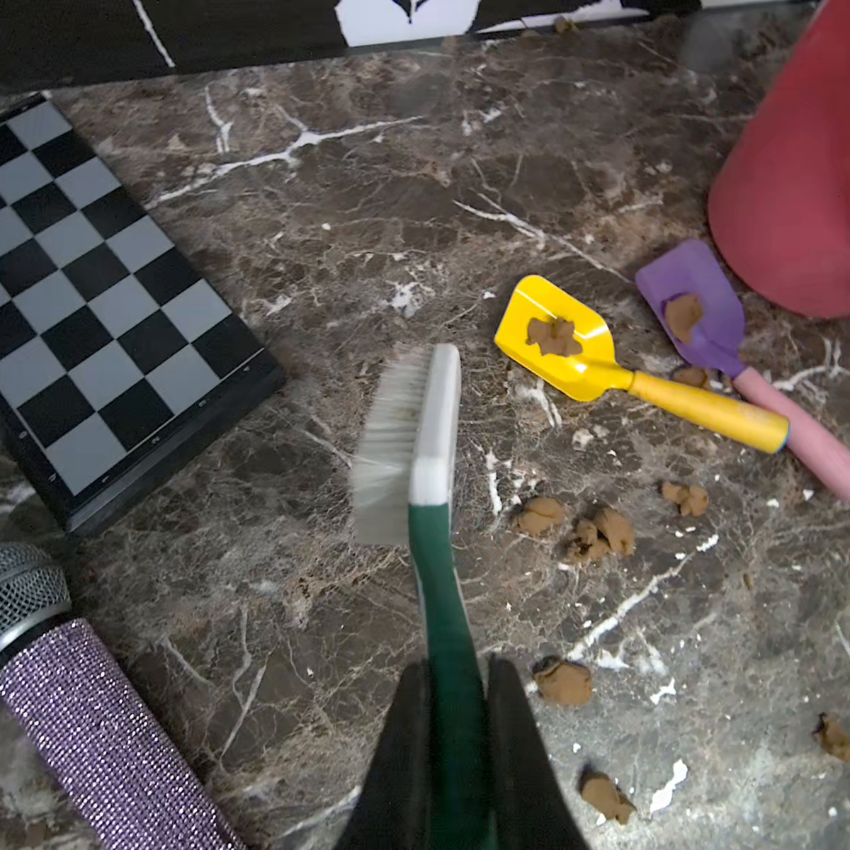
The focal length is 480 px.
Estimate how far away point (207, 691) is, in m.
0.262
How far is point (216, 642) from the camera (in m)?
0.270
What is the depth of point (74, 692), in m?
0.224
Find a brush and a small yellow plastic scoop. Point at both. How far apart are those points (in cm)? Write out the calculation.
Brush: pixel (405, 455), depth ≈ 13.2 cm
Small yellow plastic scoop: pixel (584, 373), depth ≈ 33.7 cm
Difference in the image plane ≈ 11.4 cm
Depth difference = 33.7 − 13.2 = 20.5 cm
Distance = √(difference in the image plane² + depth difference²) = √(11.4² + 20.5²) = 23.5 cm
